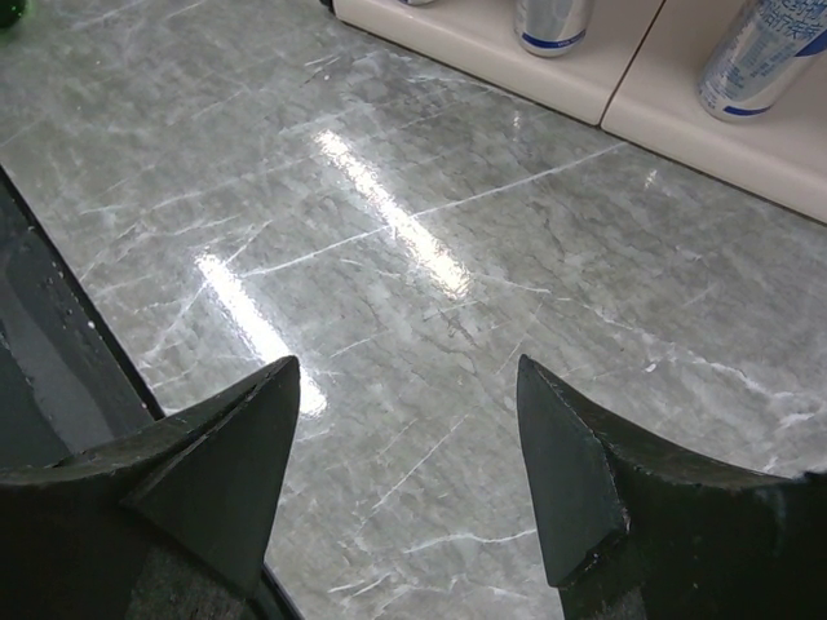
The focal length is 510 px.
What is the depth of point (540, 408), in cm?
11.6
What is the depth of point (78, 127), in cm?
42.6
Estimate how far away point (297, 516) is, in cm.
34.1
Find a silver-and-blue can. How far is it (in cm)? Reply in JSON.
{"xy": [777, 38], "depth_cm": 27.0}
